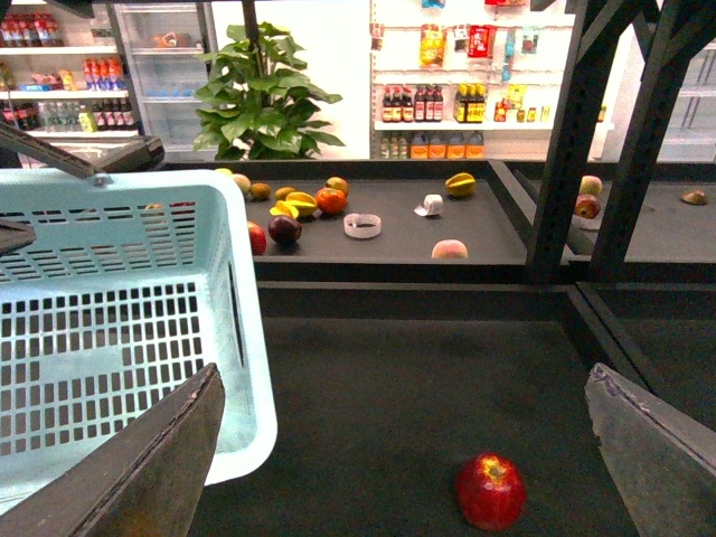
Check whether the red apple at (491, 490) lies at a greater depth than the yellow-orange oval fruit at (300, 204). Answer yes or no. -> No.
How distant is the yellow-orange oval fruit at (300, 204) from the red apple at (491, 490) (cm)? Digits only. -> 94.3
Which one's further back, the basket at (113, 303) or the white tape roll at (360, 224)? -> white tape roll
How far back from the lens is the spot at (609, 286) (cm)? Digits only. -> 83.9
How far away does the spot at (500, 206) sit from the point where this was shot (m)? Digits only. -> 1.330
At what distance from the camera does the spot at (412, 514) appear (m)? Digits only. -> 0.522
